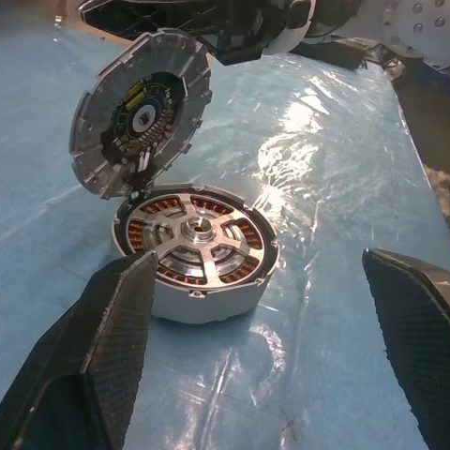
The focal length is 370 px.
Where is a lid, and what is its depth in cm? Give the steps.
Pixel: (138, 119)
Opposite edges: (76, 173), (206, 53)
Span in the image = √((206 - 76)² + (173 - 53)²) = 177 px
Physical span ≈ 8.7 cm
Depth = focal length · physical span / span in the image = 370 · 8.7 / 177 = 18.2 cm
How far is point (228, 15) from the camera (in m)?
0.196
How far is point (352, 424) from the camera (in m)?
0.168
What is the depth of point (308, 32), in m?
0.235
